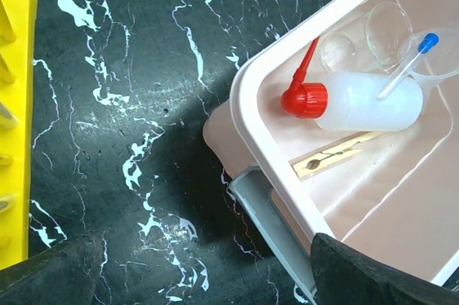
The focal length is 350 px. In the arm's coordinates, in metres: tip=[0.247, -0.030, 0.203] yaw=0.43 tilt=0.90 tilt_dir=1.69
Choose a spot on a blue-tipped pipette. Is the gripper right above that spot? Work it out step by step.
Blue-tipped pipette: at (410, 61)
Spot straight below the gripper: (132, 209)
Offset right in the picture: about 0.257 m
Offset up in the picture: about 0.146 m
Picture right, in the arm's axes = (cos(yaw), sin(yaw)) = (cos(0.43), sin(0.43)) = (0.909, 0.417)
Picture up, in the arm's axes = (-sin(yaw), cos(yaw)) = (-0.417, 0.909)
Move = offset right * picture right + offset up * picture up = 0.257 * (0.909, 0.417) + 0.146 * (-0.417, 0.909) = (0.173, 0.240) m
New position = tip + move = (0.247, -0.030) + (0.173, 0.240) = (0.420, 0.210) m
Distance to move = sqrt(0.173^2 + 0.240^2) = 0.296 m
Lined up (within 0.02 m)? 0.296 >= 0.02, so no
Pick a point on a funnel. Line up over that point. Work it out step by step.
Funnel: at (448, 59)
Spot straight below the gripper: (132, 209)
Offset right in the picture: about 0.304 m
Offset up in the picture: about 0.152 m
Picture right, in the arm's axes = (cos(yaw), sin(yaw)) = (cos(0.43), sin(0.43)) = (0.909, 0.417)
Picture up, in the arm's axes = (-sin(yaw), cos(yaw)) = (-0.417, 0.909)
Move = offset right * picture right + offset up * picture up = 0.304 * (0.909, 0.417) + 0.152 * (-0.417, 0.909) = (0.213, 0.265) m
New position = tip + move = (0.247, -0.030) + (0.213, 0.265) = (0.460, 0.235) m
Distance to move = sqrt(0.213^2 + 0.265^2) = 0.340 m
Already lined up (within 0.02 m)? 0.340 >= 0.02, so no
